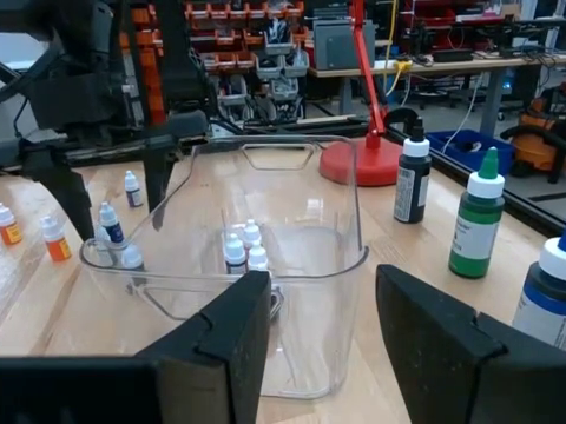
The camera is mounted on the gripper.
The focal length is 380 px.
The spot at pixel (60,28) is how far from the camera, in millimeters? 275 mm.
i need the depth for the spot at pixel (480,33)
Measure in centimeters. 283.8 cm.
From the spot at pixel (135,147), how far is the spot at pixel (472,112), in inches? 141.6 in.
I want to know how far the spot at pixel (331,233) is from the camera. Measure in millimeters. 430 mm.
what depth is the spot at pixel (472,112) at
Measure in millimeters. 3334 mm.
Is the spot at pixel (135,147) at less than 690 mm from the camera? Yes.
